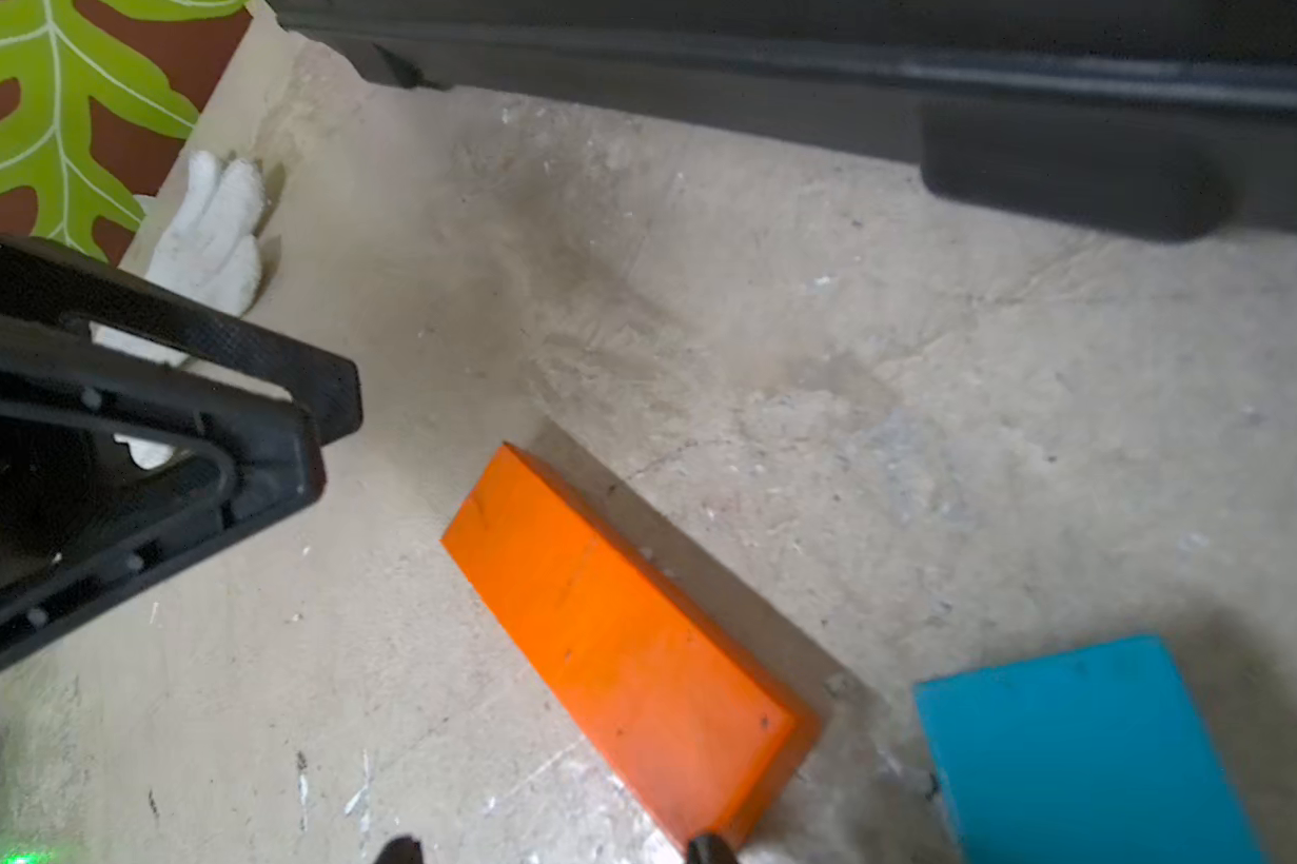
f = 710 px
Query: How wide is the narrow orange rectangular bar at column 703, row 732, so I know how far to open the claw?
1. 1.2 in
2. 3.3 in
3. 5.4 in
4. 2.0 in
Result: 1
